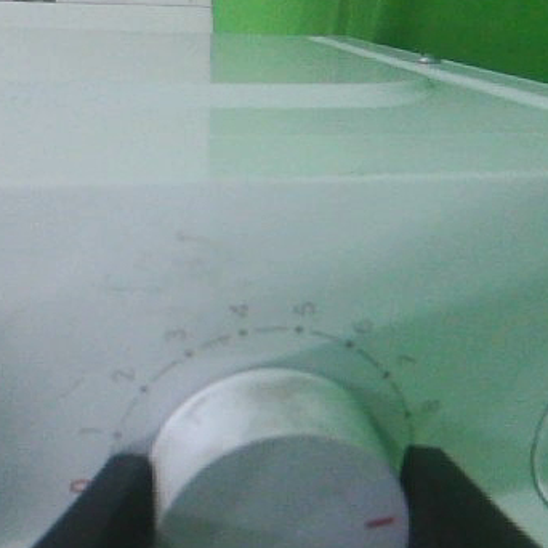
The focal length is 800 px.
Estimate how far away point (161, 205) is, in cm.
10.0
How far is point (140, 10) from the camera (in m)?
0.69
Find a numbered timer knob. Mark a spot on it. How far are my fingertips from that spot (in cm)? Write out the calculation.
Where the fingertips would meet: at (263, 517), depth ≈ 12.0 cm
Numbered timer knob: at (284, 507), depth ≈ 10.3 cm
Forward = object depth - fingertip depth = 10.3 - 12.0 = -1.7 cm
Right of the fingertips ≈ 0.3 cm
Down from the fingertips ≈ -0.6 cm
Distance = sqrt(forward^2 + right^2 + down^2) = sqrt((-1.7)^2 + 0.3^2 + (-0.6)^2) = 1.8 cm
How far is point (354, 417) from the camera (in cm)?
11.0
